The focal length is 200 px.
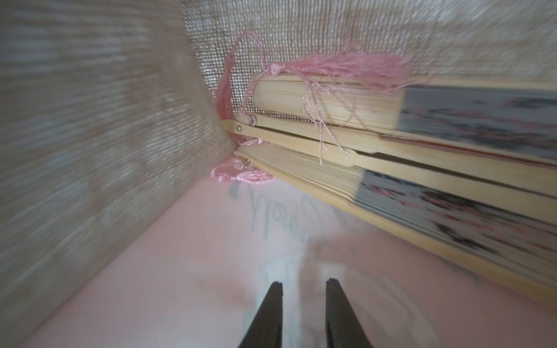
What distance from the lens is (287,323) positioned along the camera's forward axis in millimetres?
105

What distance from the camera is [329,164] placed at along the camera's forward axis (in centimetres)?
13.6

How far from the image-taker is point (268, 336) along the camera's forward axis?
0.06 m

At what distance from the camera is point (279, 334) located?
8.0 cm

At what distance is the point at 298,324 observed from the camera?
0.10 metres

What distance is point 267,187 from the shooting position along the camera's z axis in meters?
0.16

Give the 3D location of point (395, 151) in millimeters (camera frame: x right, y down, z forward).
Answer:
(62, -13, 106)

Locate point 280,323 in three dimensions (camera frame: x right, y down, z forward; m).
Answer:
(-0.001, 0.055, 0.079)

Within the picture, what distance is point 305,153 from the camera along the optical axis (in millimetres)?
139

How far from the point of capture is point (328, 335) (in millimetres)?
84

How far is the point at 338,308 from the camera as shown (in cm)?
7.2
